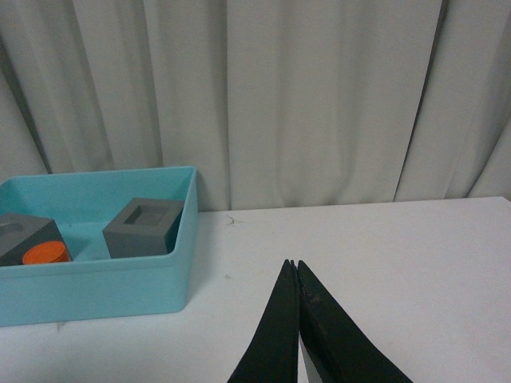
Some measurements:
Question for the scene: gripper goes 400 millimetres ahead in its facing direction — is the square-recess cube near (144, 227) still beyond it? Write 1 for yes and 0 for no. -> 0
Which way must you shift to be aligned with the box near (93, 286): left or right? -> Left
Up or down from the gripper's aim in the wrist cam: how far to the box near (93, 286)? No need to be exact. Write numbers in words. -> Down: two hundred eight millimetres
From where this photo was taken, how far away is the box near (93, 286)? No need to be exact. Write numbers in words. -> Three hundred sixty-nine millimetres
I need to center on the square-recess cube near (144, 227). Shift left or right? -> Left
